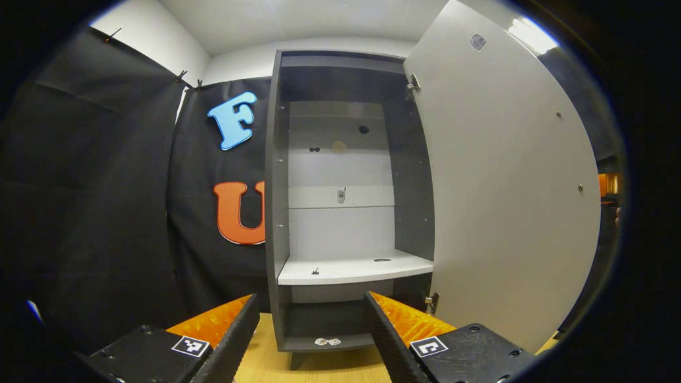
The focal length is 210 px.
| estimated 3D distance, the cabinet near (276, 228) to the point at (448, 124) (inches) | 17.3 |
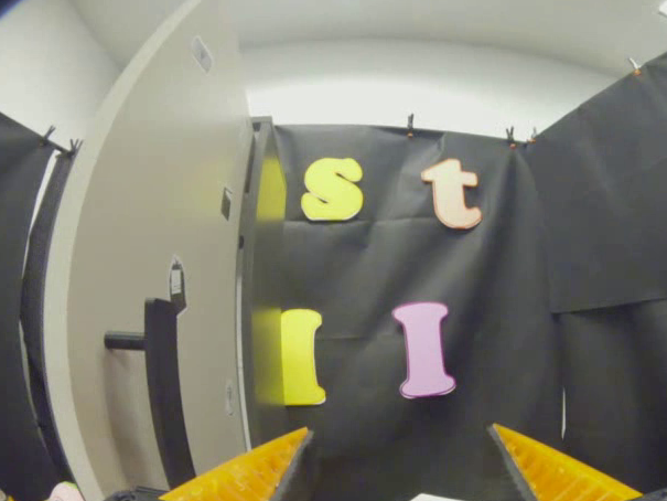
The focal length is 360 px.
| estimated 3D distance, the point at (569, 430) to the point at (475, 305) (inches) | 10.0 |
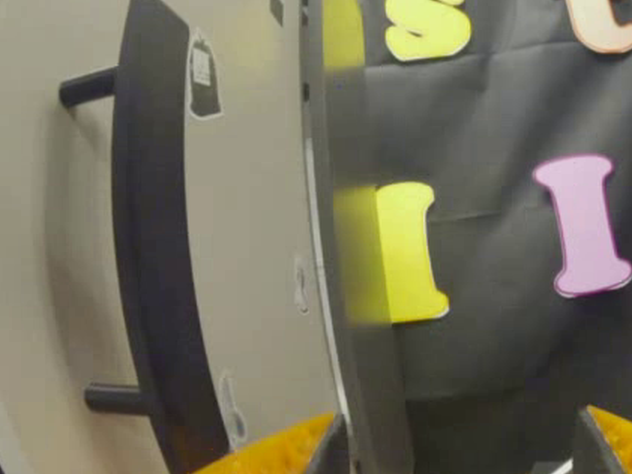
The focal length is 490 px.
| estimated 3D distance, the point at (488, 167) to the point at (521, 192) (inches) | 1.5 |
